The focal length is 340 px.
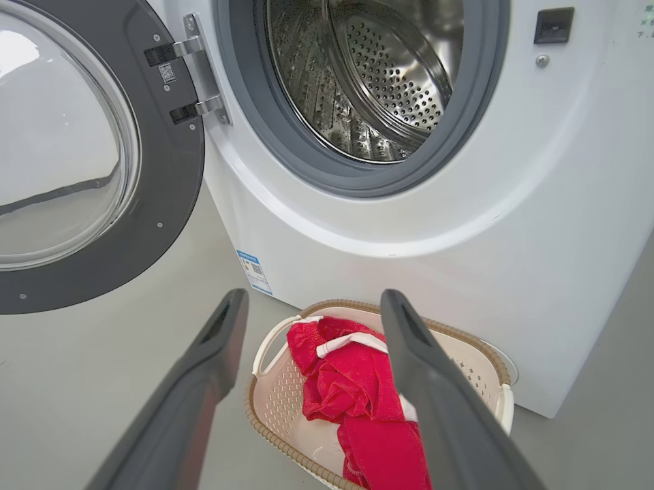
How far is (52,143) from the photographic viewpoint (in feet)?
1.229

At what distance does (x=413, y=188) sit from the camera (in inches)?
15.23

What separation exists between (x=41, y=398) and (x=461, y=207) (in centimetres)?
85.6

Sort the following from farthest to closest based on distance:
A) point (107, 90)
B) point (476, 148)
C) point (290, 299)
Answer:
point (290, 299) > point (107, 90) > point (476, 148)

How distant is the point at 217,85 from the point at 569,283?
48.7 centimetres

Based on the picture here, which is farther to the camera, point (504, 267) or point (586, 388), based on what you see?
point (586, 388)

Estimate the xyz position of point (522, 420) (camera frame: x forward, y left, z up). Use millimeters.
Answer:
(464, -264, -239)

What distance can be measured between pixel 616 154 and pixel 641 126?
2.3 cm

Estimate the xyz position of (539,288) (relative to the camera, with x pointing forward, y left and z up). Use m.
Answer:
(0.344, -0.210, -0.043)

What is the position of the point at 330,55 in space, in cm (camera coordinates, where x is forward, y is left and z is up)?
(61.3, -0.7, 35.1)

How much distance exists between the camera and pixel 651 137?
0.744ft

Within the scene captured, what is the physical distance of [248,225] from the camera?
1.983ft

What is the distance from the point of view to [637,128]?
0.228 m

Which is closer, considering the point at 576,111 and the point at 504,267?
the point at 576,111

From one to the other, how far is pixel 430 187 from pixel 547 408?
0.331 metres

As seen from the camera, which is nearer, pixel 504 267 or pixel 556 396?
pixel 504 267

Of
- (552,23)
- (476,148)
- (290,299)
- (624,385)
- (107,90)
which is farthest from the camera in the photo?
(290,299)

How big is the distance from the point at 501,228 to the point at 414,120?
392 mm

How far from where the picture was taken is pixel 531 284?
1.140 feet

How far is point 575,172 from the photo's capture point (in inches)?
10.48

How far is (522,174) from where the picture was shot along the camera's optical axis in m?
0.300

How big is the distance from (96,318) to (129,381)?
0.266 metres

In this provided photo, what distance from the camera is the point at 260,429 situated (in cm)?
39.6
